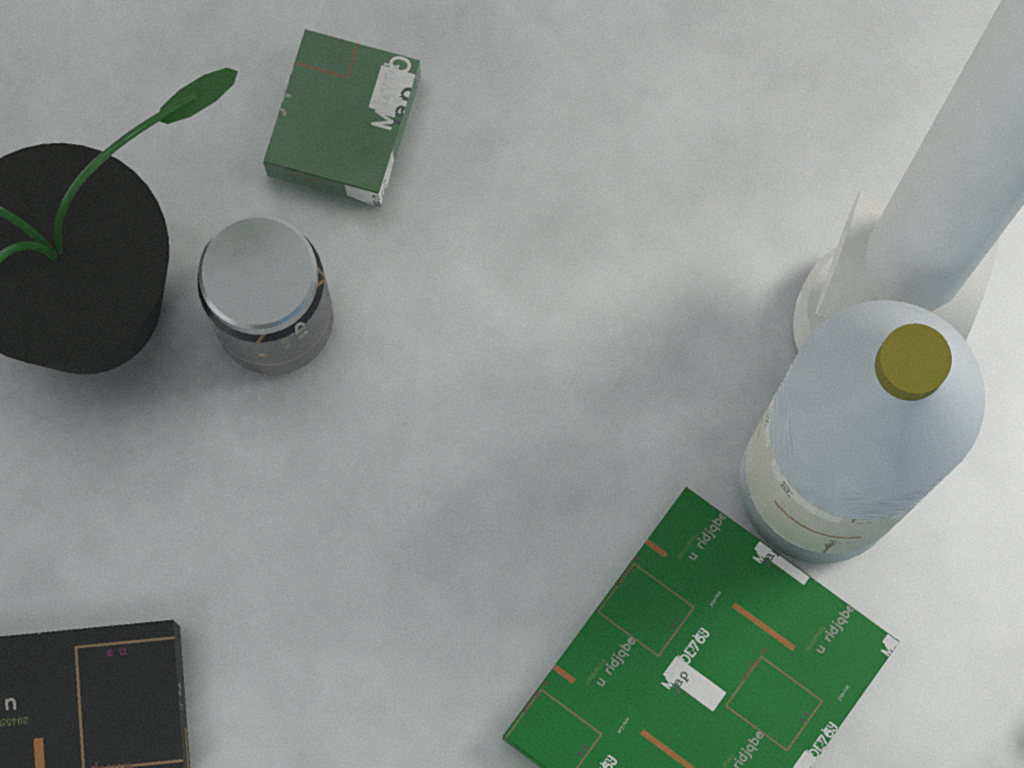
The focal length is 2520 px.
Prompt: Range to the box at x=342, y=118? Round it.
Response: Depth: 1.4 m.

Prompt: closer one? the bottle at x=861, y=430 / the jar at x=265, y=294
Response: Should be the bottle.

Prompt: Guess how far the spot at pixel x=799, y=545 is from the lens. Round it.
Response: Depth: 1.3 m.

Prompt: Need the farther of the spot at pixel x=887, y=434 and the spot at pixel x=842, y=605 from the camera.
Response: The farther one is the spot at pixel x=842, y=605.

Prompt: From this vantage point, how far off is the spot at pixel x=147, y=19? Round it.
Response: Depth: 1.4 m.

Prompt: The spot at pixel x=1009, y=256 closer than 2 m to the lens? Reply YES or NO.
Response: YES

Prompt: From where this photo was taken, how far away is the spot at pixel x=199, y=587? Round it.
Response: About 1.3 m.

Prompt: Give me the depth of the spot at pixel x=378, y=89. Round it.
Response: Maybe 1.4 m.

